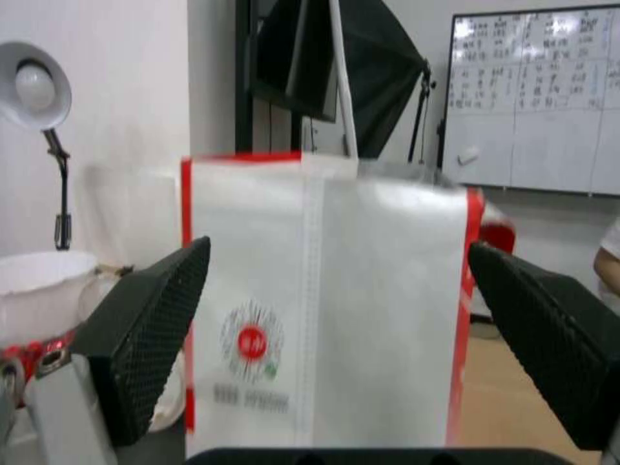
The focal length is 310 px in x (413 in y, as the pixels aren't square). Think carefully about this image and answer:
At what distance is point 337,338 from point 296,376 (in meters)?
0.04

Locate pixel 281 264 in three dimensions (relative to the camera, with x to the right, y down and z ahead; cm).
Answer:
(-2.0, 1.5, 21.3)

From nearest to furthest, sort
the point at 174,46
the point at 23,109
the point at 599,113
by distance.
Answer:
the point at 23,109, the point at 174,46, the point at 599,113

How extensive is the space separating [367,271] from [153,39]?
84.3 cm

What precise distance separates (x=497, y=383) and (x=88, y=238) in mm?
1116

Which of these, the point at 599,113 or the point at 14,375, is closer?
the point at 14,375

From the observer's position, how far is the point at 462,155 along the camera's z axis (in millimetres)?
2166

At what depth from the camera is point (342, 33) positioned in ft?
3.77

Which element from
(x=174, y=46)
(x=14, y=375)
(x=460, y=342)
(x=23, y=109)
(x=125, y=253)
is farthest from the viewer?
(x=125, y=253)

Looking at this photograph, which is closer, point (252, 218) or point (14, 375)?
point (252, 218)

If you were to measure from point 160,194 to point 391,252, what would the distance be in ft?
2.52

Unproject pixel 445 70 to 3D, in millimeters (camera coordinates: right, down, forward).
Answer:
(997, -918, 2307)

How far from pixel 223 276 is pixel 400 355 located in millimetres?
125

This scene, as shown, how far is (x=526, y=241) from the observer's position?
8.129ft

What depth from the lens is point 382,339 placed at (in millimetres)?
196

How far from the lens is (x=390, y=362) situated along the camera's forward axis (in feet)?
0.64

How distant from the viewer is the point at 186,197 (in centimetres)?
21.4

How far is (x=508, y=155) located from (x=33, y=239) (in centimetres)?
250.8

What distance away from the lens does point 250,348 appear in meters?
0.23

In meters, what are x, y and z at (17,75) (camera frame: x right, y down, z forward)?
(-0.539, -0.220, 0.569)

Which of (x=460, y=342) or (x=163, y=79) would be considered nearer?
(x=460, y=342)

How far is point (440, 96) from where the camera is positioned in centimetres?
234.3

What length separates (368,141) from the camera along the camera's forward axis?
4.029 ft
